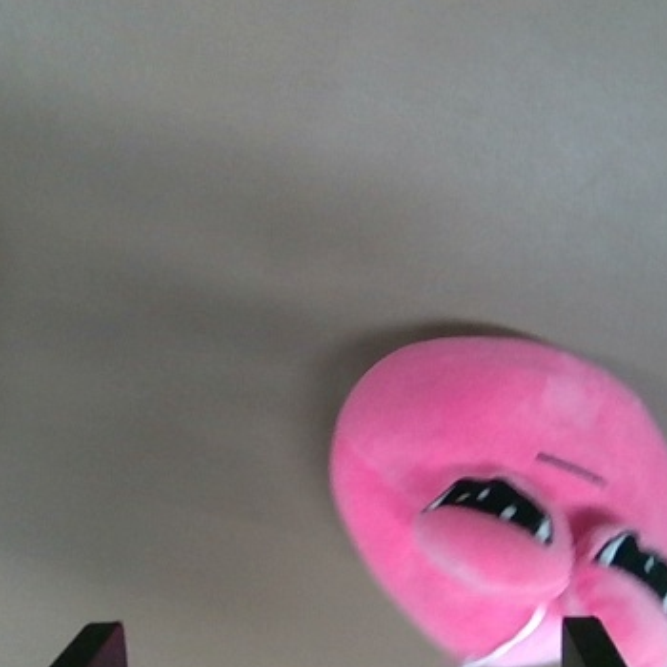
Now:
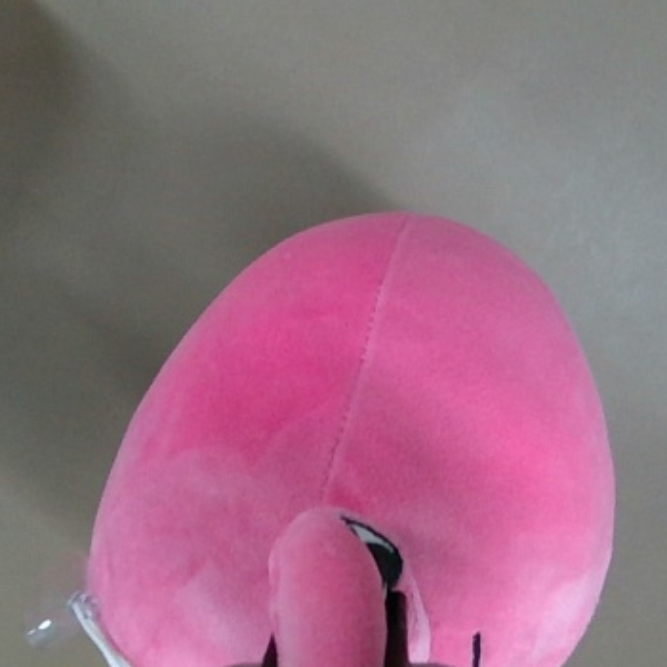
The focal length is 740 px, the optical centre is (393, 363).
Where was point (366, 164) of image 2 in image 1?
[279, 173]
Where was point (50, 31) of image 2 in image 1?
out of view
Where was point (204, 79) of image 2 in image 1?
[90, 154]
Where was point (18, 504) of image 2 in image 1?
hidden
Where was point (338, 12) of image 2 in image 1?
[189, 34]
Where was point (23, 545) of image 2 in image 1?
out of view
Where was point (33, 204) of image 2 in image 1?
out of view
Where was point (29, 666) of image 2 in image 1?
out of view
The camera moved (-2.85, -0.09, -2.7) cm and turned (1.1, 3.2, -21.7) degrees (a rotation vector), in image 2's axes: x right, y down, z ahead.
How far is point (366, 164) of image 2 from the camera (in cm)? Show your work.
Same point in image 1: (279, 173)
Lens distortion: small
With the camera's turn undone = (279, 173) rotated by (-1.1, -3.2, 21.7) degrees = (314, 150)
Shift in x = 314 - 366 = -52 px
Pixels from centre = 314 - 393 = -79 px
Depth = (focal length * move right - pixels from centre * move ahead) / shift = (740 * (-2.85) - (-79) * (-2.7)) / (-52) = (-2109 - 213.3) / (-52) = -2322.3 / (-52) = 44.7 cm
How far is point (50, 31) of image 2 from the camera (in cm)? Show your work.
Same point in image 1: out of view, so can't triangulate
Depth ~ 44.6 cm
